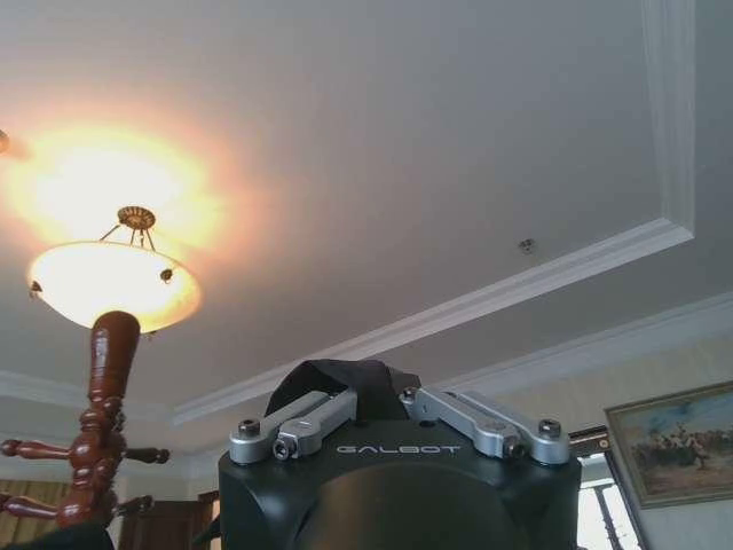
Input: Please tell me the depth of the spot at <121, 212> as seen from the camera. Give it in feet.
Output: 6.0 feet
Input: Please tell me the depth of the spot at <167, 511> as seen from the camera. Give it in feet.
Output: 14.5 feet
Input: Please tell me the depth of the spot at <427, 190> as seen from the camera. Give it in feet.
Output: 6.3 feet
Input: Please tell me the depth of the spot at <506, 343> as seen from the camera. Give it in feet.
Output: 10.3 feet
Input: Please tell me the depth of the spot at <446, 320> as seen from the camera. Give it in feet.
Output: 9.2 feet
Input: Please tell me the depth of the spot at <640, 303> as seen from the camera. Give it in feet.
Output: 9.3 feet
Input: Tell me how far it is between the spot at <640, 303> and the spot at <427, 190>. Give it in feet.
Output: 6.0 feet
